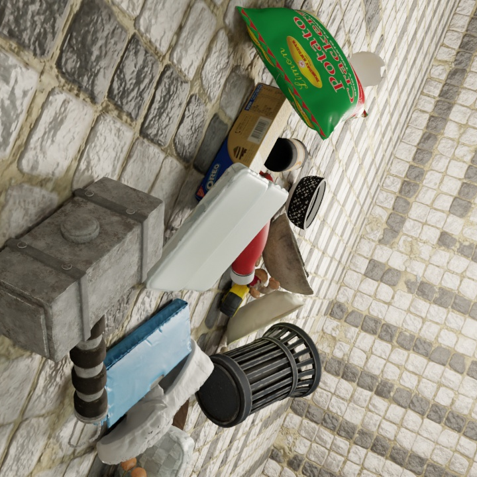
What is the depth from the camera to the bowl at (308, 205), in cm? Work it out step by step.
Edge pixels: (316, 175), (295, 226)
Physical span parallel to the image plane: about 11.9 cm
Span in pixels = sqrt((316 - 295)^2 + (226 - 175)^2) = 55 px
Focal length: about 610 px
Depth = focal length * physical span / span in pixels = 610 * 11.9 / 55 = 132.0 cm
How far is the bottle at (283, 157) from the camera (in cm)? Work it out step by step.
Edge pixels: (268, 155), (307, 155)
Physical span parallel to the image plane: about 7.2 cm
Span in pixels = 307 - 268 = 39 px
Depth = focal length * physical span / span in pixels = 610 * 7.2 / 39 = 112.6 cm
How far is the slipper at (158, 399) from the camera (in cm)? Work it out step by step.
Edge pixels: (208, 356), (107, 464)
Physical span parallel to the image plane: about 22.5 cm
Span in pixels = sqrt((208 - 107)^2 + (464 - 356)^2) = 148 px
Depth = focal length * physical span / span in pixels = 610 * 22.5 / 148 = 92.7 cm
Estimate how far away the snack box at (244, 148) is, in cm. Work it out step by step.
Edge pixels: (263, 83), (199, 201)
Physical span parallel to the image plane: about 19.6 cm
Span in pixels = sqrt((263 - 199)^2 + (201 - 83)^2) = 134 px
Depth = focal length * physical span / span in pixels = 610 * 19.6 / 134 = 89.2 cm
